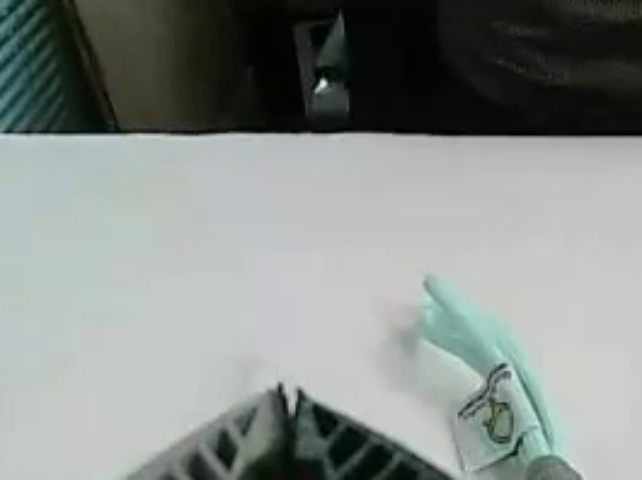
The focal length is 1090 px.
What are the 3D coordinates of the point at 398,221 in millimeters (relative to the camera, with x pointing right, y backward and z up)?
(31, -440, 7)

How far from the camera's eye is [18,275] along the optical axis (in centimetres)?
45.5

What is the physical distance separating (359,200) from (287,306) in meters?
0.072

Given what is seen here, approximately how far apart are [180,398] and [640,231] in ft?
0.590

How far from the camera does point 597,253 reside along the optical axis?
401 millimetres

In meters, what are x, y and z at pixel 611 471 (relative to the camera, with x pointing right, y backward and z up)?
(0.084, -0.318, -0.067)

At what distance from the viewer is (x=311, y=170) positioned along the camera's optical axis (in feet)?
1.583

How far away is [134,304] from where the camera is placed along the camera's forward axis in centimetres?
42.5

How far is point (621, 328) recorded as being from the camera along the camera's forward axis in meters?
0.367

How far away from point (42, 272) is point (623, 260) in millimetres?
232

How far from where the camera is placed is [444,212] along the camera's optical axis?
17.28 inches

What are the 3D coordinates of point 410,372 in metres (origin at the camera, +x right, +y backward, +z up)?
(0.030, -0.367, -0.044)

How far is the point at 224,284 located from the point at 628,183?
0.166m

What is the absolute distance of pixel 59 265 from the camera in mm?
456

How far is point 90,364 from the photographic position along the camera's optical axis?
40.0 cm

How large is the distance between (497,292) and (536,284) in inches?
0.56

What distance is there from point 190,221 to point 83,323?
69 millimetres

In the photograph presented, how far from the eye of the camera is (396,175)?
1.532 ft
